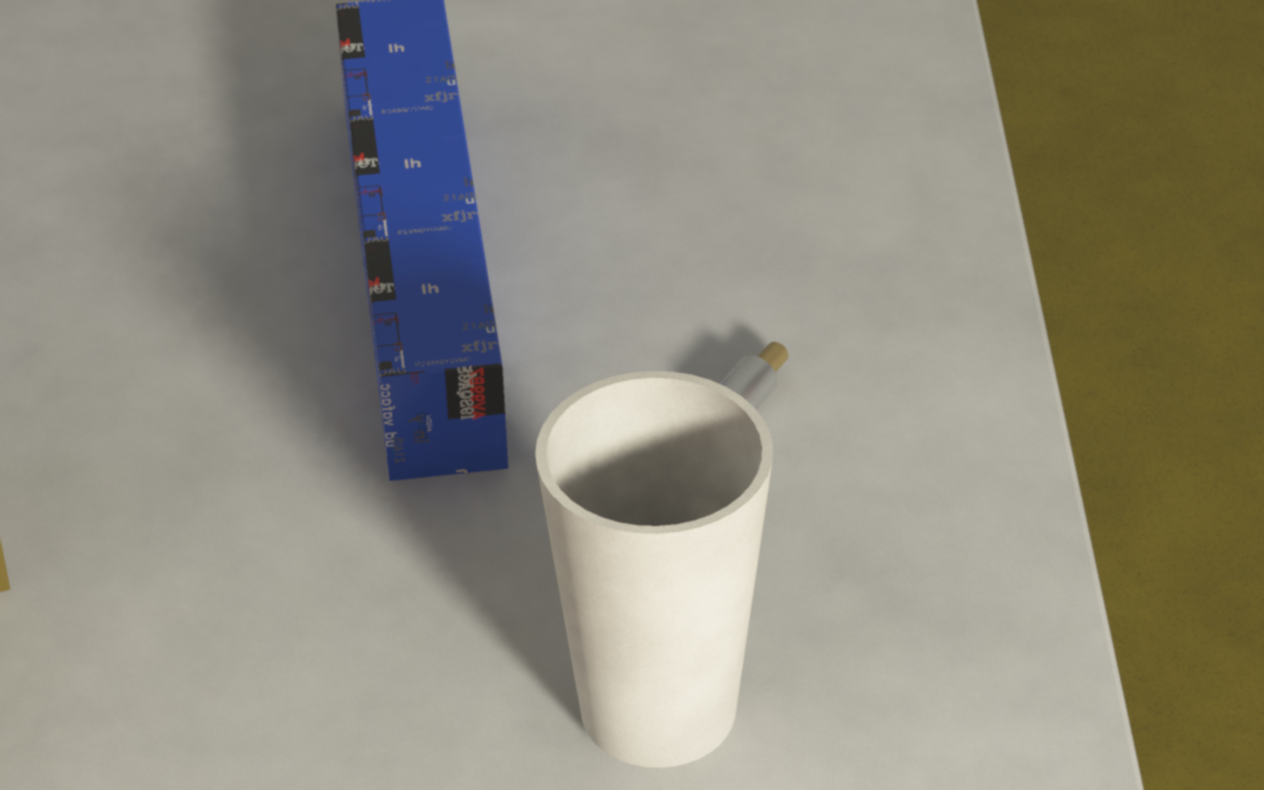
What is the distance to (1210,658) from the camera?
217.1 cm

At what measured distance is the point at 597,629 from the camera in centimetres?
96.5

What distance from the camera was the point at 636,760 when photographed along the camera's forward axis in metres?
1.004

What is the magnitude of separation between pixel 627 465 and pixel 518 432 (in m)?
0.129

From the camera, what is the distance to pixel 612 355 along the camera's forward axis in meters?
1.140

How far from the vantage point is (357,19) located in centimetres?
120.5

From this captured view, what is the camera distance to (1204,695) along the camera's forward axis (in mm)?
2147

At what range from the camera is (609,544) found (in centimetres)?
93.3

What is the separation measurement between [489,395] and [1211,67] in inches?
64.92

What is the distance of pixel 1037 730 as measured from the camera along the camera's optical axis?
1013 millimetres

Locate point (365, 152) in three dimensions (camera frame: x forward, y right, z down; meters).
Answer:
(1.149, -0.090, -0.082)

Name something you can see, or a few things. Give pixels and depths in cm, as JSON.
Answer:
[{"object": "box", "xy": [421, 242], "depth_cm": 111.3}]

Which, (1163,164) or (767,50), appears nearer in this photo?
(767,50)

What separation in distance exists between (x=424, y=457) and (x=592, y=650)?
139 mm

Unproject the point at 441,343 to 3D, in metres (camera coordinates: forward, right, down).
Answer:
(1.076, -0.060, -0.016)

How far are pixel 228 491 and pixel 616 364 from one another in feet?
0.451

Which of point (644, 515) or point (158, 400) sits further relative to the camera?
point (158, 400)
